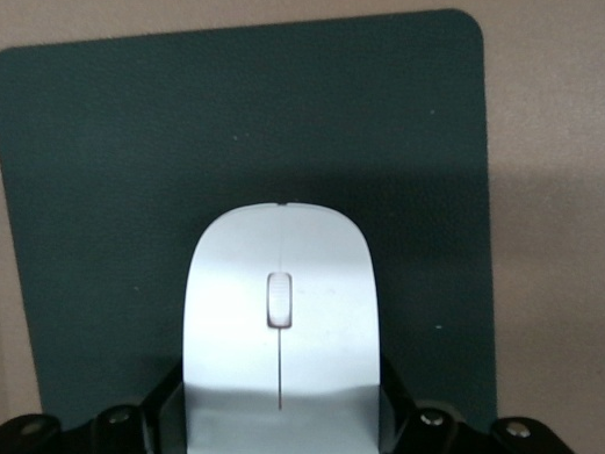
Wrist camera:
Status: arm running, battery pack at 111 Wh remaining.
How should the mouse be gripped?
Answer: Grip it gently by its sides, keeping off the buttons and scroll wheel.
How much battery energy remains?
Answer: 111 Wh
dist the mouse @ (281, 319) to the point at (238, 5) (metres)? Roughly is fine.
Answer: 0.10 m
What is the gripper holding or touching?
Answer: It appears to be a white computer mouse.
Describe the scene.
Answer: A white computer mouse with a scroll wheel sits over a dark green mat with rounded corners. The mat lies on a plain tan surface. Black gripper parts with metal screws show at the bottom edge, on both sides of the mouse.
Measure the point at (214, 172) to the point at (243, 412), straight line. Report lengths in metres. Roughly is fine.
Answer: 0.08 m
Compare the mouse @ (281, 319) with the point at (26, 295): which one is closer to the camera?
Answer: the mouse @ (281, 319)
